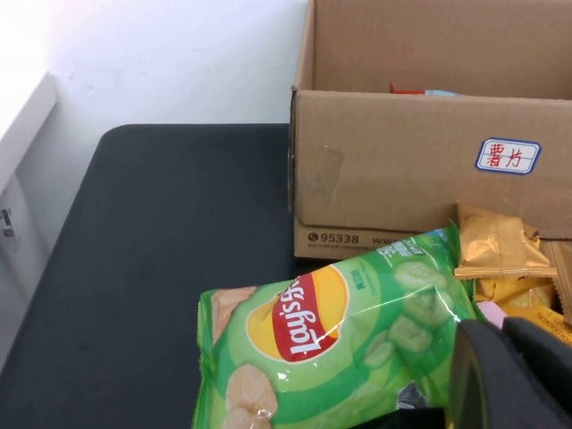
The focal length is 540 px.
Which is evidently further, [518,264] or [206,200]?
[206,200]

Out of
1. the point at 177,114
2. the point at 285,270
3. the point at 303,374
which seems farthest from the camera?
the point at 177,114

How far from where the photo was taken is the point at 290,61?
1.850ft

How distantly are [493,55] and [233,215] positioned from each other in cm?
29.7

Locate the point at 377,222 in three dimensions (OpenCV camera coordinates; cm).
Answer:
(7.2, 0.0, 40.7)

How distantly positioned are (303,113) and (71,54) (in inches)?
13.05

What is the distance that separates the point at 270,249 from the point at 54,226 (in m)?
0.39

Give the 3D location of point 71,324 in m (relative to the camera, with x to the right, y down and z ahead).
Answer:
(-0.148, 0.073, 0.383)

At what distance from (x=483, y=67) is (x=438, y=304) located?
33.3 cm

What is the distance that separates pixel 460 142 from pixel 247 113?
0.987 ft

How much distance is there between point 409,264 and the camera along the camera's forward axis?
1.025 feet

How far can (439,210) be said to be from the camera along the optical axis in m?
0.40

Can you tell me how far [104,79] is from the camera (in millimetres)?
579

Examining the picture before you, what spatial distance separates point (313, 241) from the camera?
0.42 meters

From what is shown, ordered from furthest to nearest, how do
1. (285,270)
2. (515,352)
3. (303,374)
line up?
(285,270) > (303,374) > (515,352)

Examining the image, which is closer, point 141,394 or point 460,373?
point 460,373

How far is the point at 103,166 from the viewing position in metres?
0.54

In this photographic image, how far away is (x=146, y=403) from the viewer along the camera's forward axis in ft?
1.10

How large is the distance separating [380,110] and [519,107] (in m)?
0.08

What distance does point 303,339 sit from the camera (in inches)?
10.95

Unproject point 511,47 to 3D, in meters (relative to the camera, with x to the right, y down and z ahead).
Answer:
(0.220, -0.167, 0.523)

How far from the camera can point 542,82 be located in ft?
1.78

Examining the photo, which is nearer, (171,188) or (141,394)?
(141,394)
